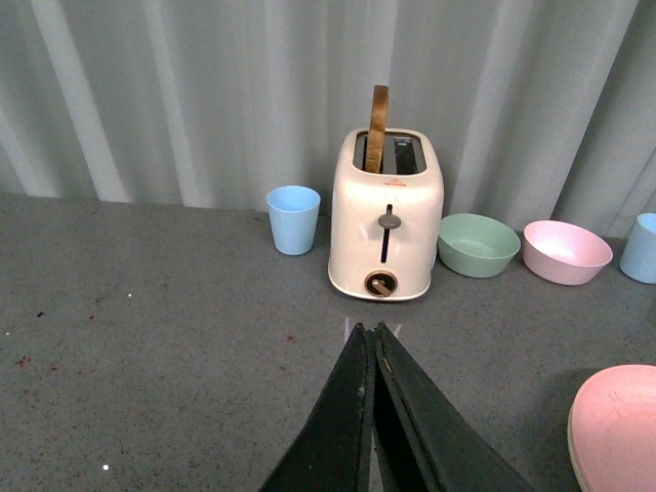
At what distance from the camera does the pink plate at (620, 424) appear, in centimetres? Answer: Approximately 38.6 cm.
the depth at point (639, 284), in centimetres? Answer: Approximately 59.3 cm.
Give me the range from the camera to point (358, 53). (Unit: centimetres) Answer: Approximately 56.9 cm.
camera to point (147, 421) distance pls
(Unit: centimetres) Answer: Approximately 38.4 cm.
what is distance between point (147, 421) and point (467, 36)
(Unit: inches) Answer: Approximately 23.5 in.
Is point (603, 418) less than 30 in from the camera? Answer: Yes.
